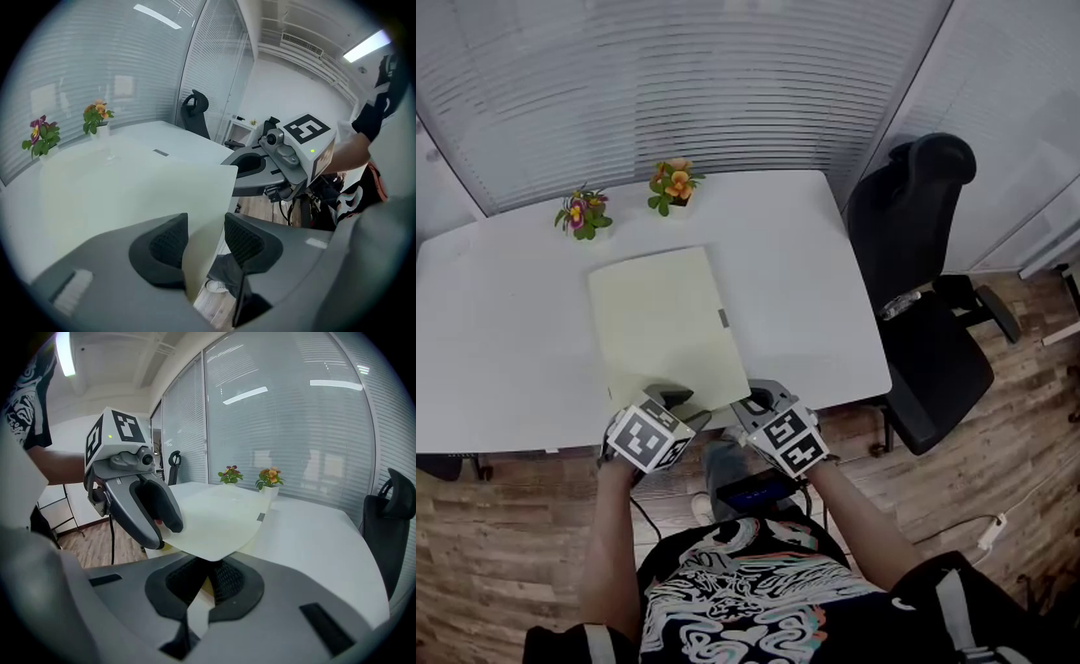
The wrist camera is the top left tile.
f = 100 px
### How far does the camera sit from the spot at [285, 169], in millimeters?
104 mm

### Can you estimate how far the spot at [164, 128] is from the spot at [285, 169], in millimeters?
537 mm

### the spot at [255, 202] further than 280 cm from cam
no

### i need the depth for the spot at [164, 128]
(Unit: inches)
18.8 in

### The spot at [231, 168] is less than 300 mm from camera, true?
yes

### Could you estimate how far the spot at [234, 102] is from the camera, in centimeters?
152.0 cm

